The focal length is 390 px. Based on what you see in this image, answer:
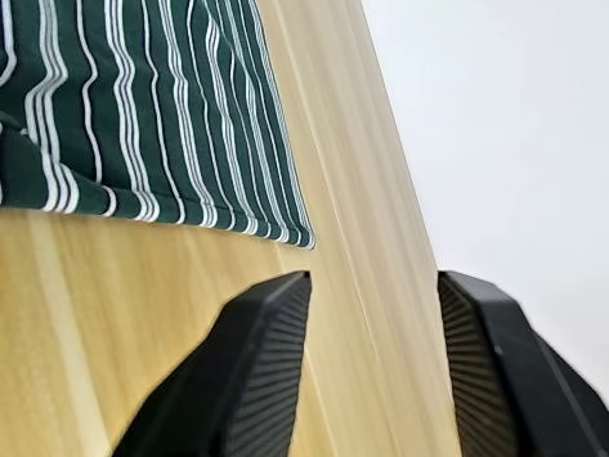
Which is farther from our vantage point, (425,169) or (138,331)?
(425,169)

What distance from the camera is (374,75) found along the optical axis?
619mm

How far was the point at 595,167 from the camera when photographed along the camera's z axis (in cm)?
55.0

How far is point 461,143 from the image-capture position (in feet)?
2.059

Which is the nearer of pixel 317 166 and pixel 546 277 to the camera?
pixel 317 166

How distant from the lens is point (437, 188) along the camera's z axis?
65.0 centimetres

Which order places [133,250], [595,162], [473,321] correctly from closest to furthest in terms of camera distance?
[473,321] < [133,250] < [595,162]

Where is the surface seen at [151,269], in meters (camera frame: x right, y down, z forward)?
(-0.066, 0.018, 0.176)

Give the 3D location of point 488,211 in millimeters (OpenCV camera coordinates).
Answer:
(301, -28, 619)

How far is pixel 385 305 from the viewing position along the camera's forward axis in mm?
433

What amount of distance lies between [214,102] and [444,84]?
49.9 centimetres

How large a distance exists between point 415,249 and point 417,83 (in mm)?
279

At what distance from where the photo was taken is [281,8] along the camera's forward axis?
15.90 inches

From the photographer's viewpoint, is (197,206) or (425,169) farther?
(425,169)

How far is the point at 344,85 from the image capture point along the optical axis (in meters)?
0.506

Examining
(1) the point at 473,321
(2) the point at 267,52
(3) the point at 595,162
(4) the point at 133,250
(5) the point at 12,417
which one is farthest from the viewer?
(3) the point at 595,162

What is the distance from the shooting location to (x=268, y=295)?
0.077m

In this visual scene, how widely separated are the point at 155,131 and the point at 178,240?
0.051m

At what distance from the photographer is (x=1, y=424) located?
12.2 cm

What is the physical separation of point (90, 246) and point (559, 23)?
67.4cm

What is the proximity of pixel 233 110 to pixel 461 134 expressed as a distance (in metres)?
0.473

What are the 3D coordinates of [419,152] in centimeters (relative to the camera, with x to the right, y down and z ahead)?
(19.5, -12.9, 65.8)

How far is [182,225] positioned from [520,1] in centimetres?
63.0
